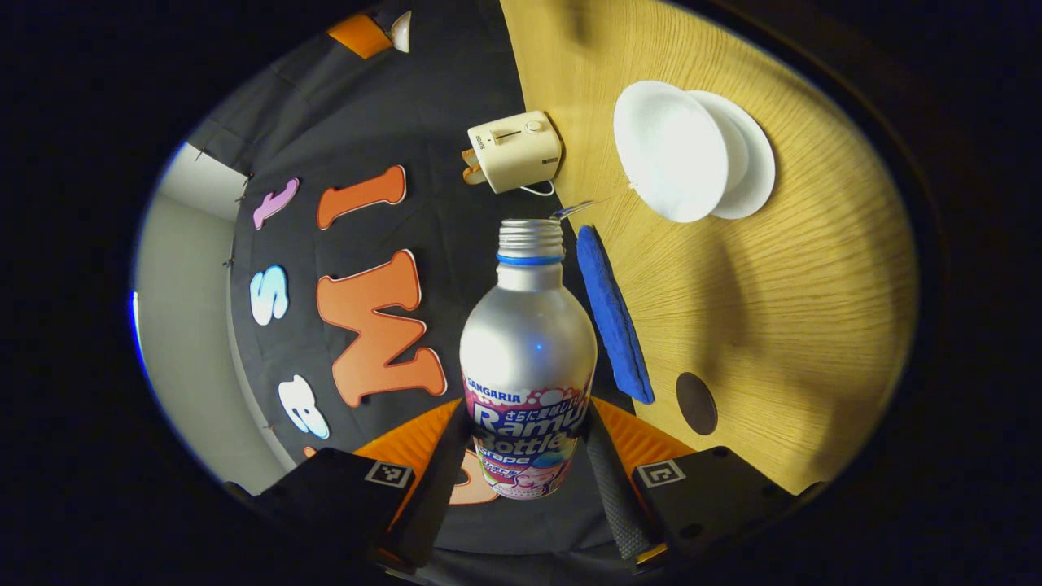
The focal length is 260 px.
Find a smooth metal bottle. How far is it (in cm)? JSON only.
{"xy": [530, 338], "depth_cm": 9.1}
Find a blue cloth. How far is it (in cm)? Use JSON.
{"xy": [613, 320], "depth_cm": 39.5}
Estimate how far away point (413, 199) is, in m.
0.546
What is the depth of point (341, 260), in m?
0.509
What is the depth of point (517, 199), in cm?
56.7
